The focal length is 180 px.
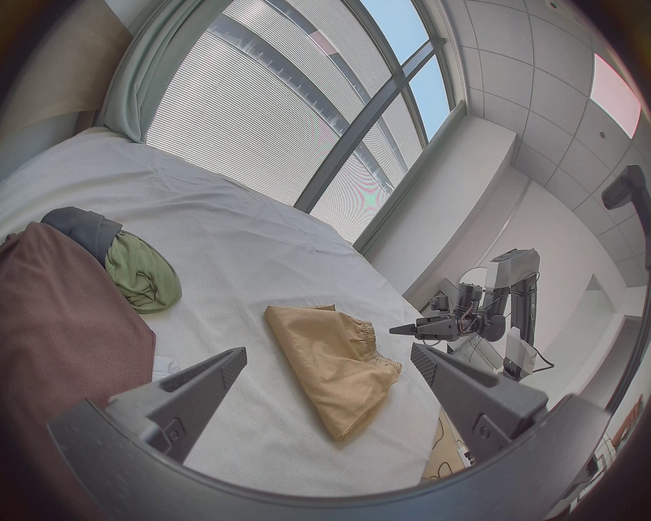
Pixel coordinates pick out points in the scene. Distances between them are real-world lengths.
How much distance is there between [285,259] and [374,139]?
1.575 meters

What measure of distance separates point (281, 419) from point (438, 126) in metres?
3.090

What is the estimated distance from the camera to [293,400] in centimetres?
21.3

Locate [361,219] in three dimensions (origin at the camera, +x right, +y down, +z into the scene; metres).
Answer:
(0.429, -0.505, 2.058)

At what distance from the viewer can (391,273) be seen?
2.091m

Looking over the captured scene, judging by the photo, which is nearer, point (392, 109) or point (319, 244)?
point (319, 244)

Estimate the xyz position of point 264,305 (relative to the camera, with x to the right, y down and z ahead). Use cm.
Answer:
(-12.4, 8.9, 34.0)

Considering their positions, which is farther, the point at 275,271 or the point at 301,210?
the point at 301,210

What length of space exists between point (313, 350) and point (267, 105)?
52.38 inches

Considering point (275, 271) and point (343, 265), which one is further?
point (343, 265)

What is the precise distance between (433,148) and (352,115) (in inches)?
49.57

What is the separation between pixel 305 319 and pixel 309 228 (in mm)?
851

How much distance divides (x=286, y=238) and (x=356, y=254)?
77.8 centimetres

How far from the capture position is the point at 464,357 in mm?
1692

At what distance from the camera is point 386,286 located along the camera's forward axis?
1.125m

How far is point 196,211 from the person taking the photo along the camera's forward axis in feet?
1.409

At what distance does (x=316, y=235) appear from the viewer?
3.501 ft

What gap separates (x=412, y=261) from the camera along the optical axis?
6.457 ft

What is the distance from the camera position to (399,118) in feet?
4.695

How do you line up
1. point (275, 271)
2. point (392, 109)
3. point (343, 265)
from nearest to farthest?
point (275, 271) → point (343, 265) → point (392, 109)

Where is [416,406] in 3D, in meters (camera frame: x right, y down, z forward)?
(0.228, 0.365, 0.329)

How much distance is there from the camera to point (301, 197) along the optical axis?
153.7 centimetres

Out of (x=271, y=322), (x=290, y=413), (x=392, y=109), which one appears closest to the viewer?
(x=290, y=413)
